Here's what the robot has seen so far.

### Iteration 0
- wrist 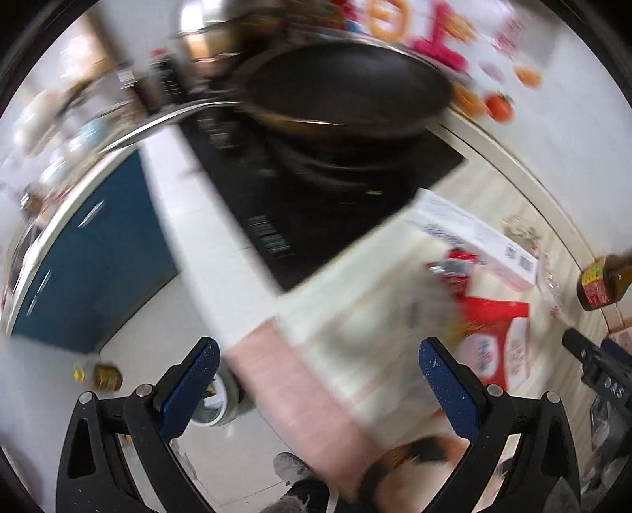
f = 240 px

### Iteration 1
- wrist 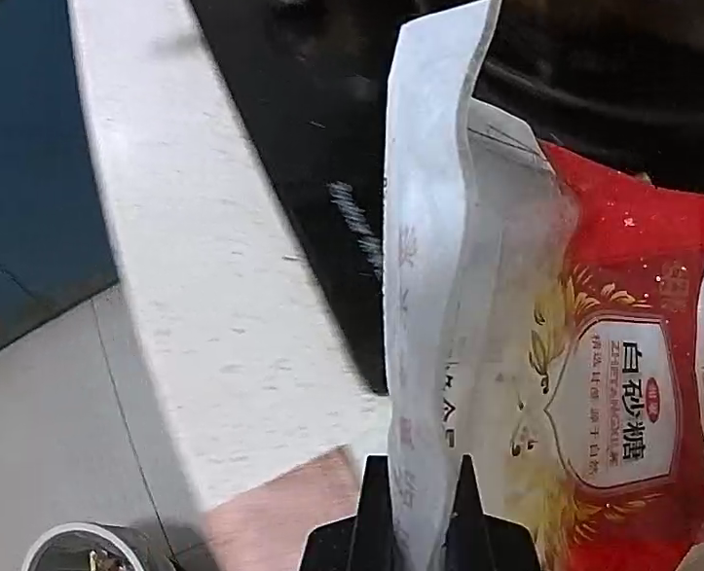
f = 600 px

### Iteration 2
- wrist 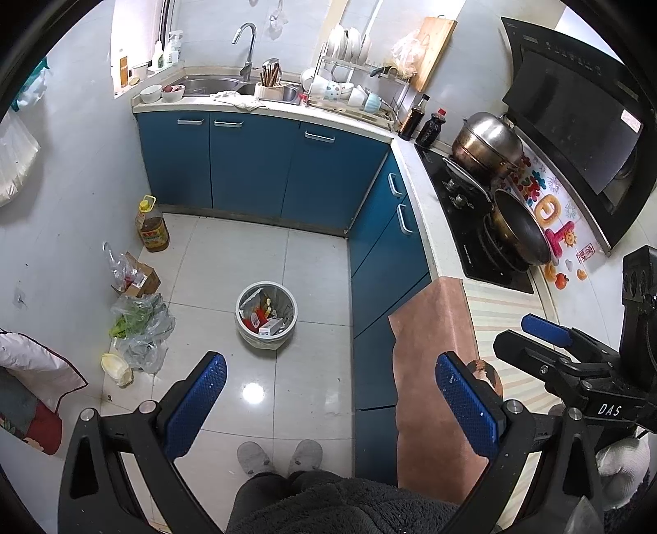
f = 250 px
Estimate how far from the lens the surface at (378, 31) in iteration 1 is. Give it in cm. 39.3
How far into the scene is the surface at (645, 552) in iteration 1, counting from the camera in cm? 15.6
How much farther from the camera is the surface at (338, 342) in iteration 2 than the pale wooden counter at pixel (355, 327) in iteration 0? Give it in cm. 97.5
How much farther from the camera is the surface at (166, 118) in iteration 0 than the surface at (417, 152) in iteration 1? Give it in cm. 14.7
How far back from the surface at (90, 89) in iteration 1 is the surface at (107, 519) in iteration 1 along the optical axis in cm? 60.5
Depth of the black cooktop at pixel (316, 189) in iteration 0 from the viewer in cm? 34.8
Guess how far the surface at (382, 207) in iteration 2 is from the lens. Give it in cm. 104.0
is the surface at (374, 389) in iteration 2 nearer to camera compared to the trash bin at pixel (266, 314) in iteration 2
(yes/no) yes
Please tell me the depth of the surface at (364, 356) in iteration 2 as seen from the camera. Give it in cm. 100.4
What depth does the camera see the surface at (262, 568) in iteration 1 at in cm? 24.2
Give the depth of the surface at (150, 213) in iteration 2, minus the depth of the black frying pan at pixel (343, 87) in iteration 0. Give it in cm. 69.1
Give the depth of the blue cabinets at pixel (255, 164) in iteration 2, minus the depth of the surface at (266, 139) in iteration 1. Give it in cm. 72.2
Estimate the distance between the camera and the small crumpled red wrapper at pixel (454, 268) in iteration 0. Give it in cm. 27.6
